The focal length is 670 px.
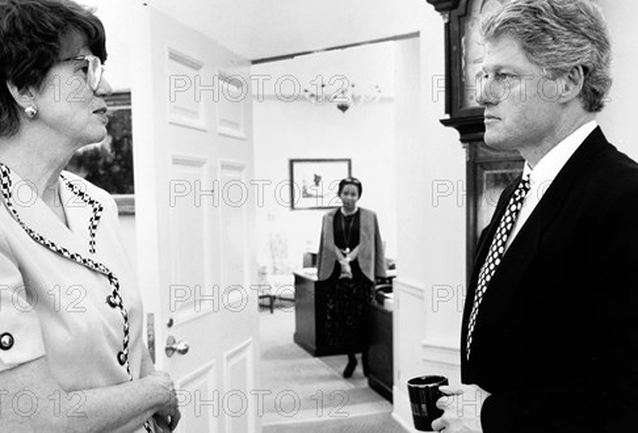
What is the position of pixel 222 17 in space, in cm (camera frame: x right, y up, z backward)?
(-47, 97, -328)

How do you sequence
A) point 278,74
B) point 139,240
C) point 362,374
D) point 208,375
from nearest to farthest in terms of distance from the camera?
point 139,240 < point 208,375 < point 362,374 < point 278,74

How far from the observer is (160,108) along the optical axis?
2.30 m

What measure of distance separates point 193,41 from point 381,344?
3036mm

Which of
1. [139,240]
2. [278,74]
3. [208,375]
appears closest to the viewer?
[139,240]

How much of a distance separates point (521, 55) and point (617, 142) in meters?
1.26

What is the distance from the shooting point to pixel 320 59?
26.6 feet

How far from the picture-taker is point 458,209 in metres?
2.95

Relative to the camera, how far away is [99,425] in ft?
3.76

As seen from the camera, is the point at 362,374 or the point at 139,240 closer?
the point at 139,240

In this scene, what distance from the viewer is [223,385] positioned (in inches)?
113

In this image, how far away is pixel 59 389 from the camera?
1088mm

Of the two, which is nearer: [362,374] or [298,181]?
[362,374]

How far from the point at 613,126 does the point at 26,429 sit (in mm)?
2190

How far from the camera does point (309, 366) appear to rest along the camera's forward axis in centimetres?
592

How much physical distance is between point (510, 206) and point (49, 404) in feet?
3.24

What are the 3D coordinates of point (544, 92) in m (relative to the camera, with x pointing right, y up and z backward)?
(0.45, 0.25, -1.36)

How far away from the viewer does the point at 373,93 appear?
9495 millimetres

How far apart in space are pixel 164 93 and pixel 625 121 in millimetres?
1649

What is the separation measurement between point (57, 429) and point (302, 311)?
5.44m

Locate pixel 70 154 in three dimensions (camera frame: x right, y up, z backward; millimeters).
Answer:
(-498, 125, -1324)

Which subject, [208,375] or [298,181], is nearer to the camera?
[208,375]

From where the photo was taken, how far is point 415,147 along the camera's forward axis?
4238mm
